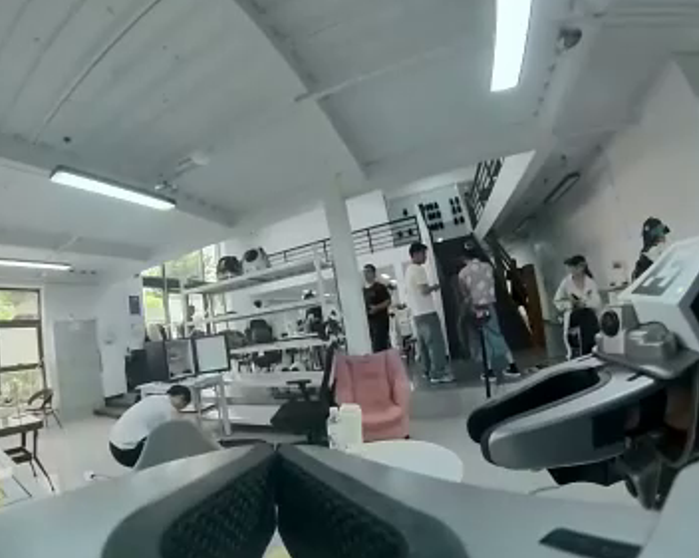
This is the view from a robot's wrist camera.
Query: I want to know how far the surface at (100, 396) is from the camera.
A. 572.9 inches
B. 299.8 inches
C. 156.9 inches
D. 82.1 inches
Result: C
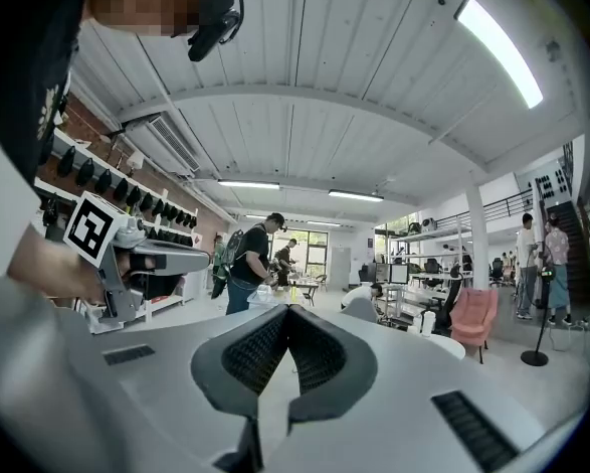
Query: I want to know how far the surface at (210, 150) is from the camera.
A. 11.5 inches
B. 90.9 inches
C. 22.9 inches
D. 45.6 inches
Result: B
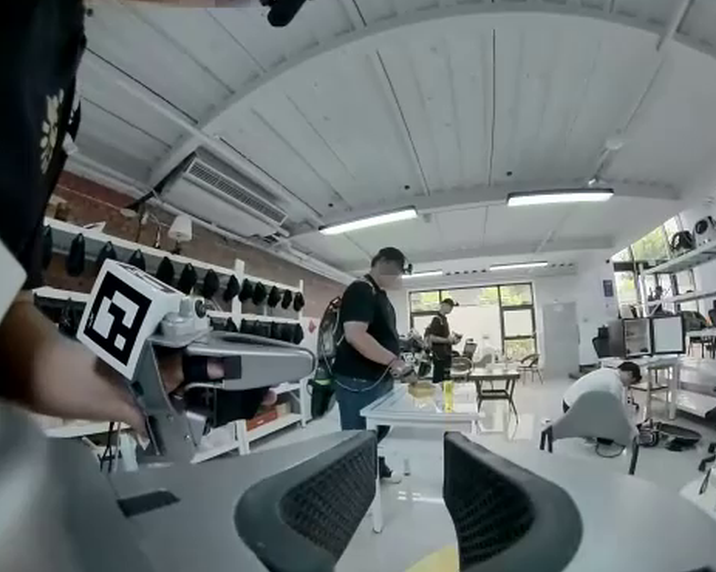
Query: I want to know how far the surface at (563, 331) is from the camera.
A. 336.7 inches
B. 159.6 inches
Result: B
